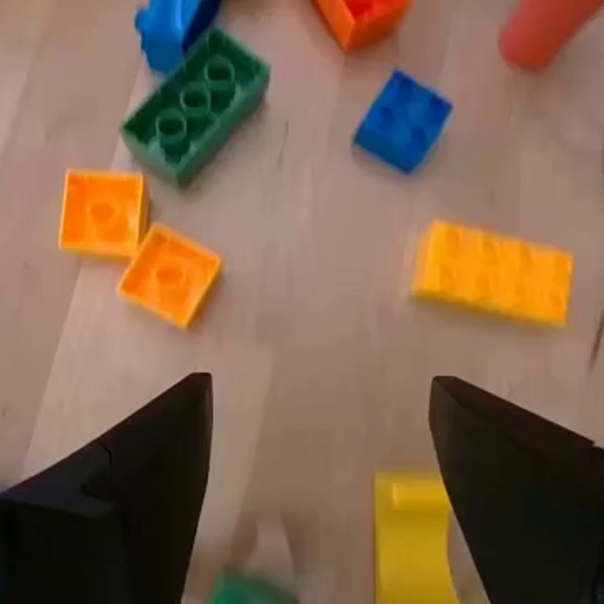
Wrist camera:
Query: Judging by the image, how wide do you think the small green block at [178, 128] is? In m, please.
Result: 0.034 meters
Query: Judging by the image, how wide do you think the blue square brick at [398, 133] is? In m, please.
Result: 0.031 meters
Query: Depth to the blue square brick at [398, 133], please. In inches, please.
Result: 9.3 inches
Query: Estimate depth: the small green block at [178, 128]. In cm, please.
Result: 23.5 centimeters
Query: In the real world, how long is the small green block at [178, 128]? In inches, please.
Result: 2.6 inches
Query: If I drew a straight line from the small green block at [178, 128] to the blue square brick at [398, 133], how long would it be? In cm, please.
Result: 9.5 centimeters
